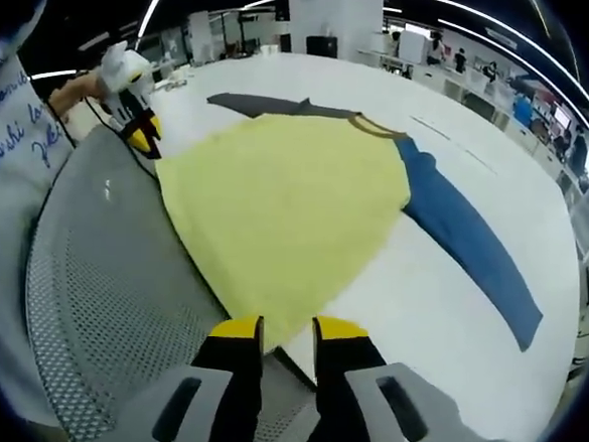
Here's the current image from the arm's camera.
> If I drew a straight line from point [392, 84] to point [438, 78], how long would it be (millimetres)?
1592
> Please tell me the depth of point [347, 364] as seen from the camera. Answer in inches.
2.5
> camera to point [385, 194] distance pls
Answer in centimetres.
27.2
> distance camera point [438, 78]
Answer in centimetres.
144.6
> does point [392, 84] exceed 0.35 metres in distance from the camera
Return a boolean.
True
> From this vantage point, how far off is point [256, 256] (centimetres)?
22.0
